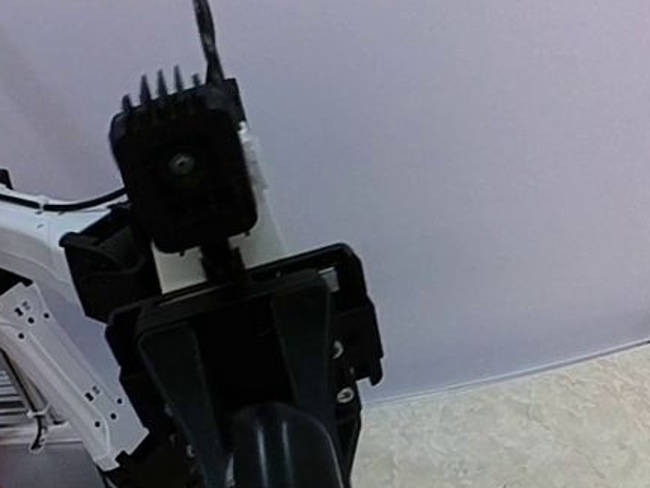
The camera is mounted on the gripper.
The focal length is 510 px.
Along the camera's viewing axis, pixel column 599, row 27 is 53 cm out.
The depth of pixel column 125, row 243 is 29 cm.
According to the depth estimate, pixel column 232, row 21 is 51 cm from the camera.
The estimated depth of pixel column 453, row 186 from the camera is 61 cm.
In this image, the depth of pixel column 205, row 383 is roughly 15 cm.
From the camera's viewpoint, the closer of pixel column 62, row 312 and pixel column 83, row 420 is pixel column 83, row 420.
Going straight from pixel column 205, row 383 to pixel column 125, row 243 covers 17 cm.
